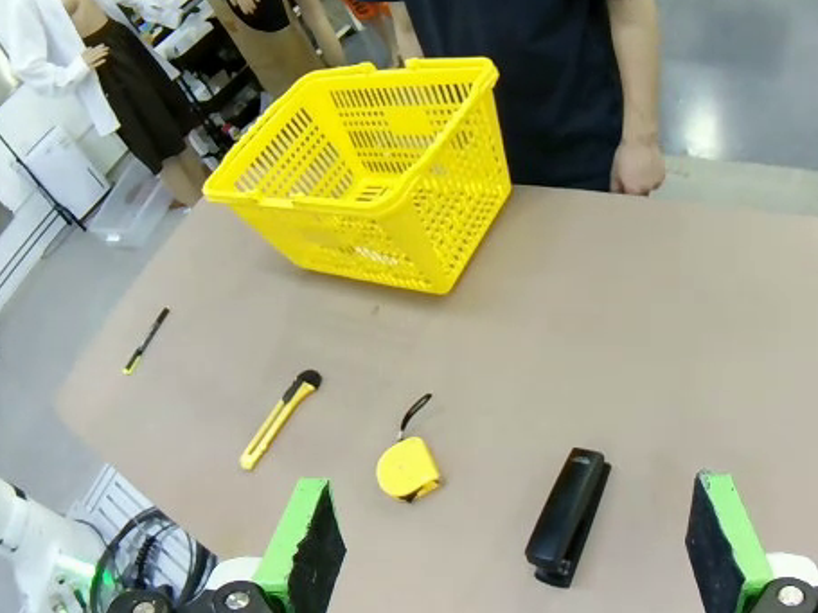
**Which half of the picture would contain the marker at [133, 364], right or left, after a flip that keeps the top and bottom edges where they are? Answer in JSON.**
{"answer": "right"}

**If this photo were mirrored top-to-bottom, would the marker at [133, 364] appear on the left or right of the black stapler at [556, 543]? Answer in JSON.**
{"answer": "left"}

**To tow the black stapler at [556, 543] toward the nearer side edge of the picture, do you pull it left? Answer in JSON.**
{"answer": "no"}

